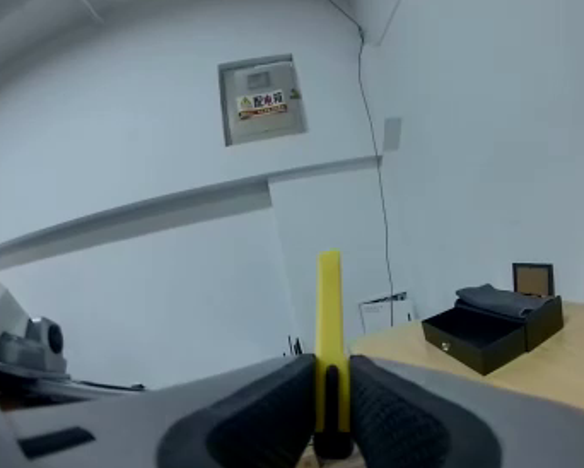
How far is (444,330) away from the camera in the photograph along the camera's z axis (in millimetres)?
607

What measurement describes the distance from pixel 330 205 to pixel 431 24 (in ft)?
3.268

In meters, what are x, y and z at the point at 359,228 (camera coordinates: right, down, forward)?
(0.371, -0.033, 1.380)

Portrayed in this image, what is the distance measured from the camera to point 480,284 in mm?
849

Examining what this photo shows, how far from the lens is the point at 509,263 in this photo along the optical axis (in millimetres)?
685

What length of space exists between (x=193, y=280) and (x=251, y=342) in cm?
48.0

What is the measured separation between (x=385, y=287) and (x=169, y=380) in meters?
1.413

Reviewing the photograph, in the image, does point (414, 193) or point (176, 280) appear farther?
point (176, 280)

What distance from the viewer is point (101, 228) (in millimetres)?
1457

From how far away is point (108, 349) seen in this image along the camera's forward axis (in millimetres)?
1422

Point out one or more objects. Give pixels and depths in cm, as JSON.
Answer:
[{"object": "yellow stick", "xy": [332, 349], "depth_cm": 11.1}, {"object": "box", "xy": [490, 327], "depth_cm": 48.3}]

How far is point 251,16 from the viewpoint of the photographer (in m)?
1.436

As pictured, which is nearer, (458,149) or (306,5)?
(458,149)

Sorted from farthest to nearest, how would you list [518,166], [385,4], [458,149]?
[385,4] → [458,149] → [518,166]

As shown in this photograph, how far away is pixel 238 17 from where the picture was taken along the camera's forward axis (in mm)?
1436

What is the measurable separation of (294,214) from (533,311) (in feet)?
3.759

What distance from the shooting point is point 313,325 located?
134.6 centimetres

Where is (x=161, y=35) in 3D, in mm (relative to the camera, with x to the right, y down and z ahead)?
(-935, -1340, 1436)
